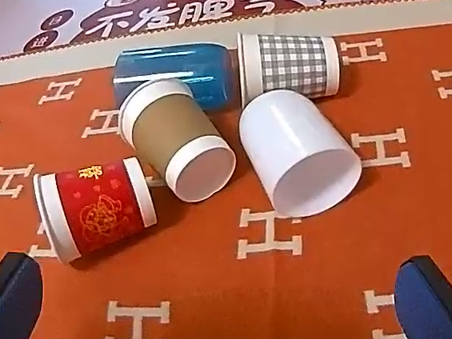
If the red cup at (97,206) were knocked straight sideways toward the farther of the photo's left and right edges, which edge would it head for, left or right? right
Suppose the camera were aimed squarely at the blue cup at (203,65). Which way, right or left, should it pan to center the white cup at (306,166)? right
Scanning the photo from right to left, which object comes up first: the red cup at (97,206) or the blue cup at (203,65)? the blue cup
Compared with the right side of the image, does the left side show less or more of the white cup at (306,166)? less
